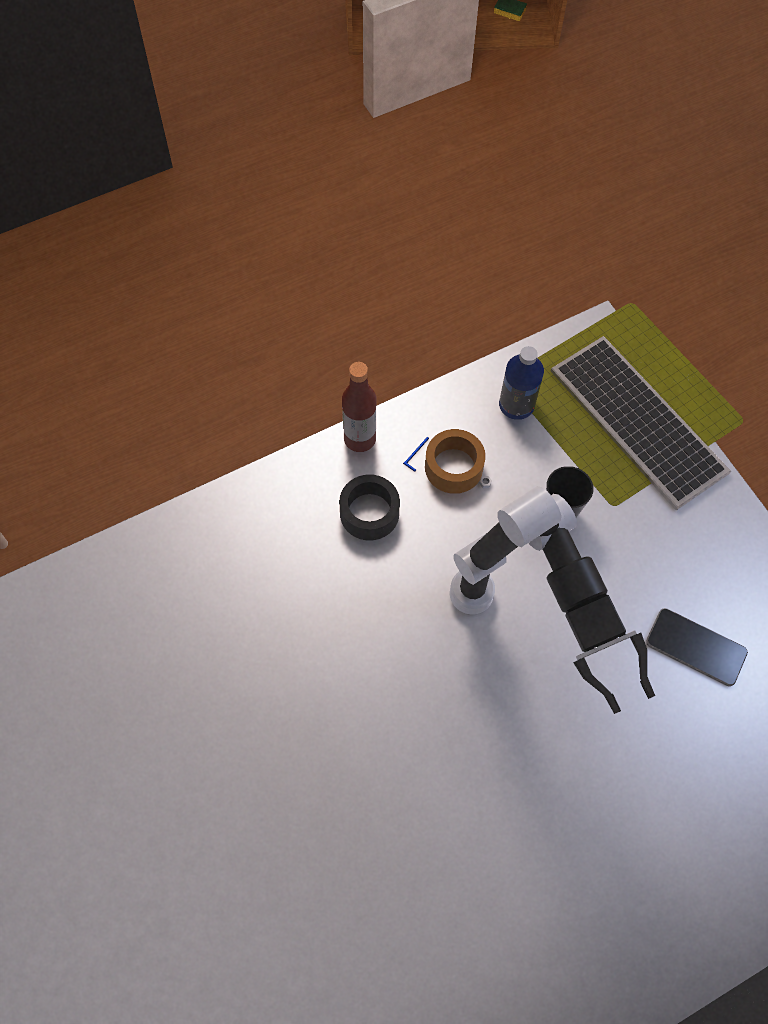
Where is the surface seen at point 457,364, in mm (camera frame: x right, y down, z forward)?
(211, -424, 3056)

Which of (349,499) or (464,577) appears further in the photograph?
(349,499)

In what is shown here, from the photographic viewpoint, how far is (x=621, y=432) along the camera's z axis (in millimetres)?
1952

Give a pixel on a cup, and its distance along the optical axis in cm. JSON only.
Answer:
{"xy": [571, 487], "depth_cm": 186.6}

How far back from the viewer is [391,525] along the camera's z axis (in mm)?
1856

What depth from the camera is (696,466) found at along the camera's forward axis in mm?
1923

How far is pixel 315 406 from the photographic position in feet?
9.815

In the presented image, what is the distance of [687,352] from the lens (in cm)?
308.2

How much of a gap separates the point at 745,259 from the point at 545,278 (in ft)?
2.028

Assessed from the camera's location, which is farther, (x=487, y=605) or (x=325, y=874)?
(x=487, y=605)

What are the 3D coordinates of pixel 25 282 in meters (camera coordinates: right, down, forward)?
(-1.067, -0.683, 3.163)

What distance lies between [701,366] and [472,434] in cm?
140.4

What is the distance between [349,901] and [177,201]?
2367 millimetres

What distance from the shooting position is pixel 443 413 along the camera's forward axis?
78.19 inches

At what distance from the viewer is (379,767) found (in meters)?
1.705

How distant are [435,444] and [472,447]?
6.8 cm

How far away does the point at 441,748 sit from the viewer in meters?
1.719

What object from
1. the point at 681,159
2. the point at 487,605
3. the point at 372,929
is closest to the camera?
the point at 372,929
